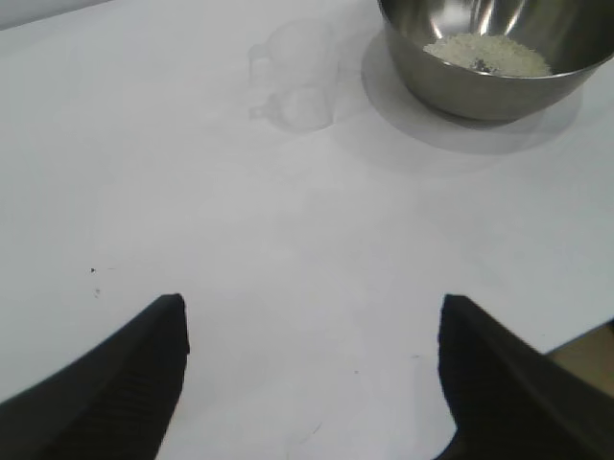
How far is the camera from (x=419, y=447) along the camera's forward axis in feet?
1.013

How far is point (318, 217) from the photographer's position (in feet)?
1.332

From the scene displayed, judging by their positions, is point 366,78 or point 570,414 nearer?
point 570,414

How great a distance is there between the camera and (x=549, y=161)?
0.435 m

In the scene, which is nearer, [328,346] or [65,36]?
[328,346]

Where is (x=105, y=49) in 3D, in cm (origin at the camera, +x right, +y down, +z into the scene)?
(-22.1, -17.9, 53.0)

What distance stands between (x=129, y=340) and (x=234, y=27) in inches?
20.22

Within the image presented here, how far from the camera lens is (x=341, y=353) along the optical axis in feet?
1.124

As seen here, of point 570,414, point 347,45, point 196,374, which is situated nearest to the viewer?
point 570,414

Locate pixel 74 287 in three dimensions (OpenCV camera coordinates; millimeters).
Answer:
(-179, 53, 374)

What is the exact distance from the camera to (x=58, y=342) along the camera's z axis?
350 mm

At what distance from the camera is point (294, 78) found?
0.501 m

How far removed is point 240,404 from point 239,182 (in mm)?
185

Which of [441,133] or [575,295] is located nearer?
[575,295]

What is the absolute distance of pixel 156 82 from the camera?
0.500 m

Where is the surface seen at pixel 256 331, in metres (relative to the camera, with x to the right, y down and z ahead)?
(-0.040, 0.081, 0.352)

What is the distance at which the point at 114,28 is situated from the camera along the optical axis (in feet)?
1.804

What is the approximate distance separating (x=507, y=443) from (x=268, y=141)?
390 millimetres

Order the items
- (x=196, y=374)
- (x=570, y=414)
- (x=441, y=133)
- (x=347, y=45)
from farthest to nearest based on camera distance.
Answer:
(x=347, y=45)
(x=441, y=133)
(x=196, y=374)
(x=570, y=414)

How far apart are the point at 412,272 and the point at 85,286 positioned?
24.6cm

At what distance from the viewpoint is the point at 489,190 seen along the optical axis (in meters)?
0.418

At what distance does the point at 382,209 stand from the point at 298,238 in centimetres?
7.4

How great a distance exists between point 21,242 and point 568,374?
1.361ft
